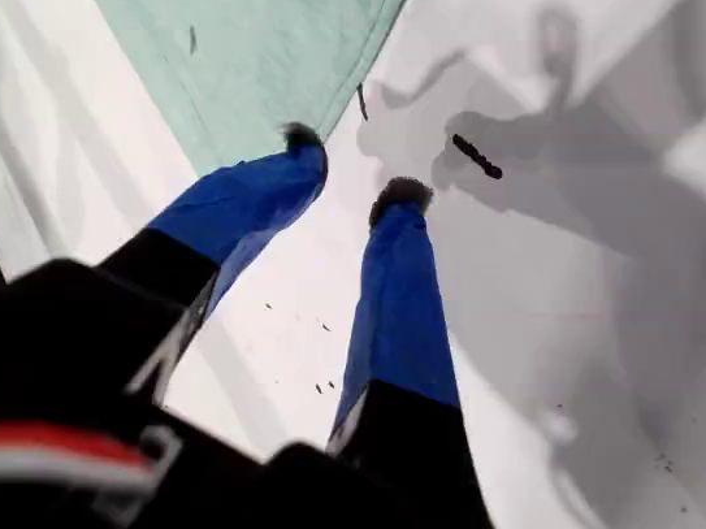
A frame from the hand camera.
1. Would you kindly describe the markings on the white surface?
The white surface has scattered small dark flecks on it.
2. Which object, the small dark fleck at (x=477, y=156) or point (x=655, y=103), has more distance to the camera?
small dark fleck at (x=477, y=156)
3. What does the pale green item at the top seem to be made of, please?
Fabric, it seems
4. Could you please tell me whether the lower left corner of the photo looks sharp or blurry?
Blurry
